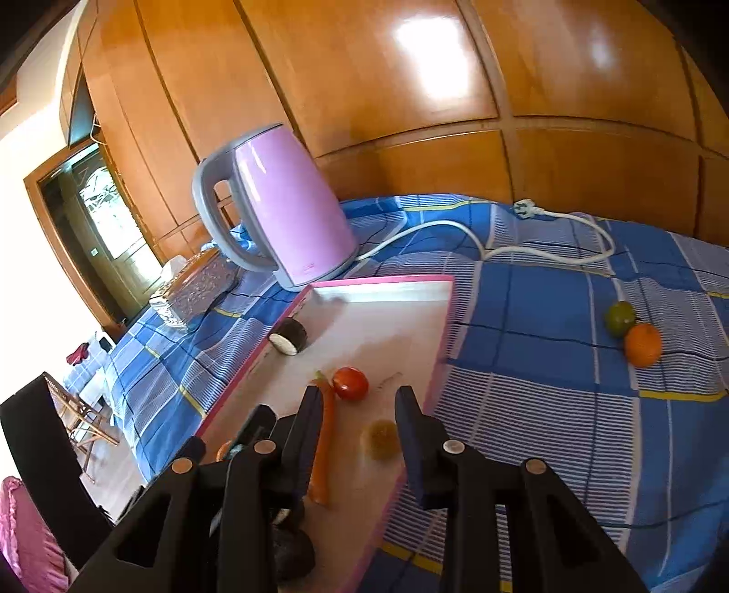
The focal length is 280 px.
<question>What's the 3D distance pixel (x=459, y=347) to pixel (x=591, y=228)? (in centimetres) Just the number.</question>
<answer>28.6</answer>
<question>does pixel (x=166, y=452) sit further than 19 centimetres away from the lens
Answer yes or no.</question>
<answer>yes</answer>
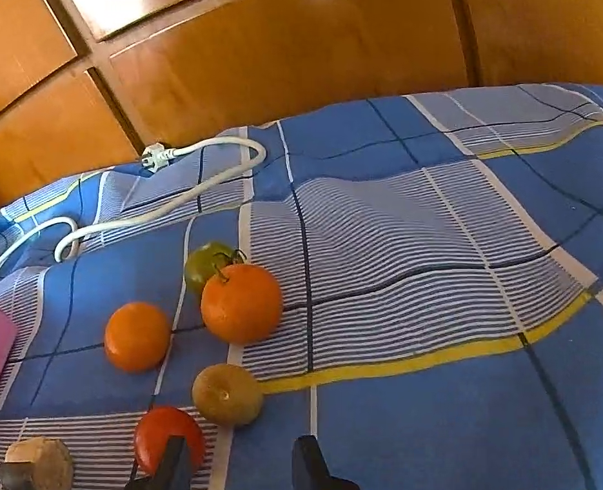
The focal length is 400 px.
<question>What's the 3D distance pixel (x=336, y=231) to pixel (x=166, y=370)? (in centimetres) Just the number.</question>
<answer>12.5</answer>
<question>does pixel (x=580, y=323) sit further than 20 centimetres away from the lens
Answer yes or no.</question>
<answer>no</answer>
